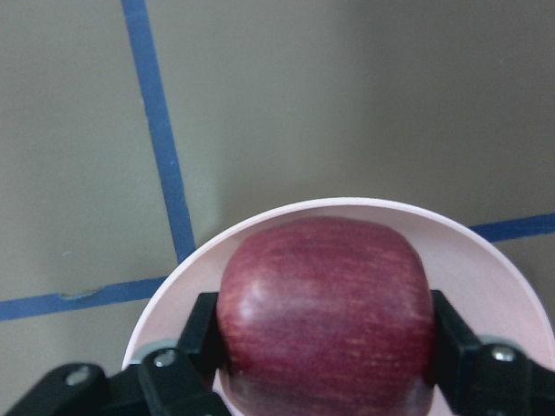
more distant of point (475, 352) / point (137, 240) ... point (137, 240)
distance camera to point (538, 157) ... 197 millimeters
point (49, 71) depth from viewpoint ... 188 millimeters
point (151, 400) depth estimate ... 95 millimeters
